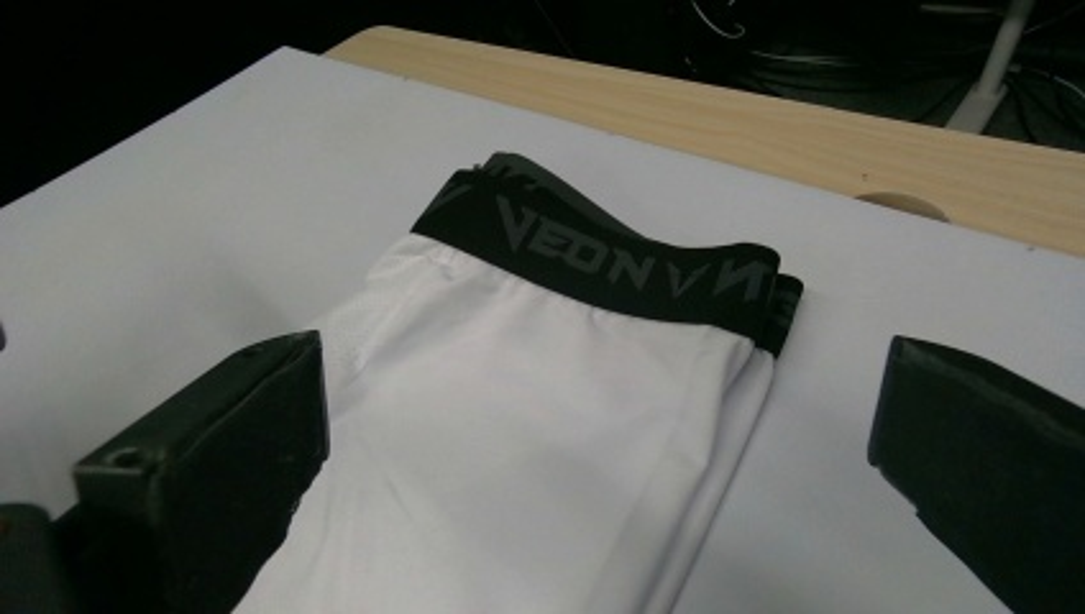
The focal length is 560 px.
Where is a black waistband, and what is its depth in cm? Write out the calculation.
Pixel: (507, 211)
Endpoints: (444, 189), (765, 308)
Apparent span = sqrt((765 - 444)^2 + (308 - 189)^2) = 342 px
Actual span: about 13.8 cm
Depth = focal length * actual span / apparent span = 560 * 13.8 / 342 = 22.6 cm
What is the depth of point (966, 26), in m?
1.34
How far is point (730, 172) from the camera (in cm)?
27.5
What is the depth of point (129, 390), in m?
0.27
